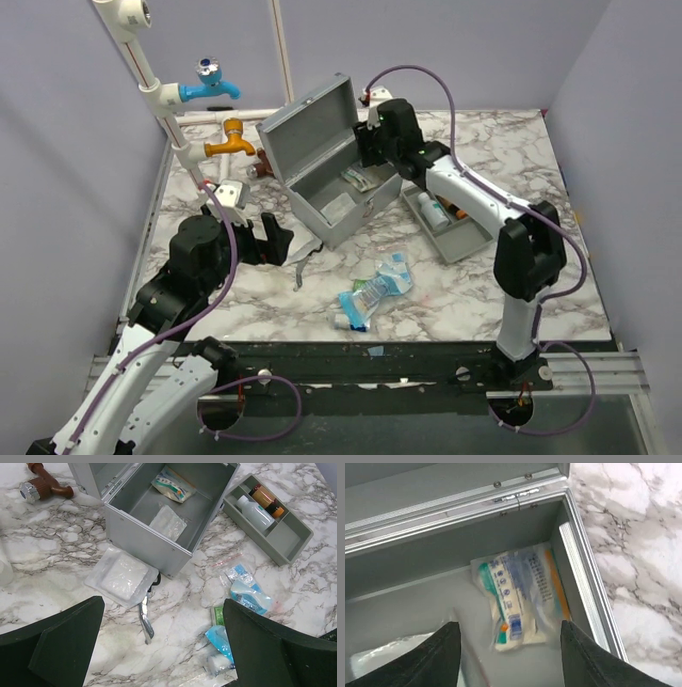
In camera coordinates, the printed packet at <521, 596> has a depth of 0.303 m.
